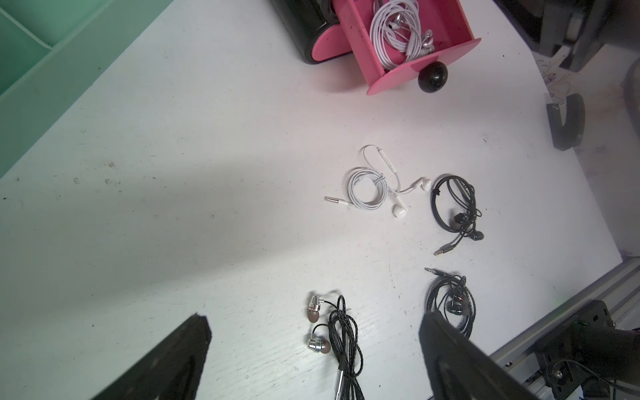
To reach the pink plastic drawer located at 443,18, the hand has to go right.
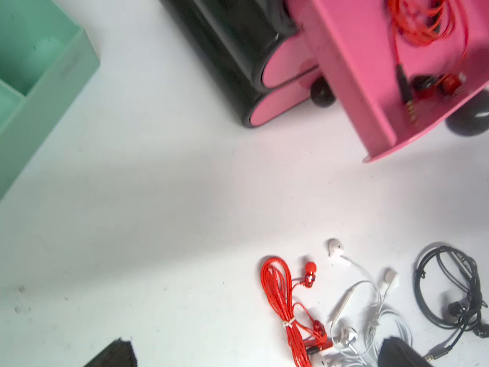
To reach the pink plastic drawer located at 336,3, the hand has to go right.
